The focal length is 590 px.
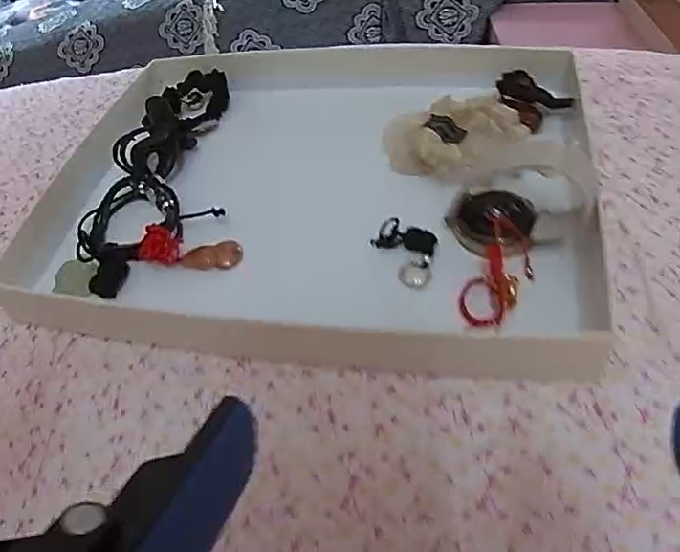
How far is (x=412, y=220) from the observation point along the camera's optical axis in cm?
31.3

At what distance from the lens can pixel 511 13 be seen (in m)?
0.66

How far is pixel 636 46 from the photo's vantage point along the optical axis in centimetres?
57.0

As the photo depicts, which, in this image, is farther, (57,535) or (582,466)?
(582,466)

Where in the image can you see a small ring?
[414, 276]

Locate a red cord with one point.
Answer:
[493, 296]

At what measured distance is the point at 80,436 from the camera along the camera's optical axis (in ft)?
0.85

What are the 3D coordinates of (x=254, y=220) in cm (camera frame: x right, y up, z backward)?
(-4.9, 3.1, -33.6)

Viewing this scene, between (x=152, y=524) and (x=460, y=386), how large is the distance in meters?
0.18

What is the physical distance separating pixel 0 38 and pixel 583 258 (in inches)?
39.10

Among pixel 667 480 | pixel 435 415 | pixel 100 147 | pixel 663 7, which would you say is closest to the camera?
pixel 667 480

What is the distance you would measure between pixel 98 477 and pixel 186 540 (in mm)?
187

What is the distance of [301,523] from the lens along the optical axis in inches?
8.55

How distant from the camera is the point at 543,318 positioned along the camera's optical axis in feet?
0.85

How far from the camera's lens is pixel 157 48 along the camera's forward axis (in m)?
0.76

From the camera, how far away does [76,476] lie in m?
0.24

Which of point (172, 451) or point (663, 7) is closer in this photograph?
point (172, 451)

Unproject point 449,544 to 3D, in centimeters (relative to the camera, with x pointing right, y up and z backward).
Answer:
(3.6, -10.1, -20.1)

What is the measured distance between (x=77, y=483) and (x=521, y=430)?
0.20 meters

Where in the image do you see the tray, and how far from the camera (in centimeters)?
(307, 343), 25.0 centimeters
